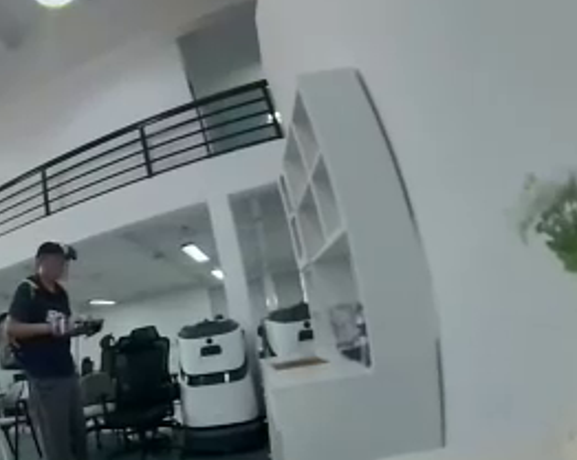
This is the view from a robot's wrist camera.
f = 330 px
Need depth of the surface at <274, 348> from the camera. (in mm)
The surface at <274, 348> sits about 2470 millimetres away.

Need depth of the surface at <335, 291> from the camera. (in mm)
The surface at <335, 291> sits about 1863 millimetres away.

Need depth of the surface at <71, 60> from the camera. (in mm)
The surface at <71, 60> sits about 4160 millimetres away.

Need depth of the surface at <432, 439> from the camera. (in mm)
The surface at <432, 439> sits about 1099 millimetres away.

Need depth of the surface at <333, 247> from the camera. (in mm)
The surface at <333, 247> sits about 1520 millimetres away.

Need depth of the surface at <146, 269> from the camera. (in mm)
The surface at <146, 269> sits about 4964 millimetres away.

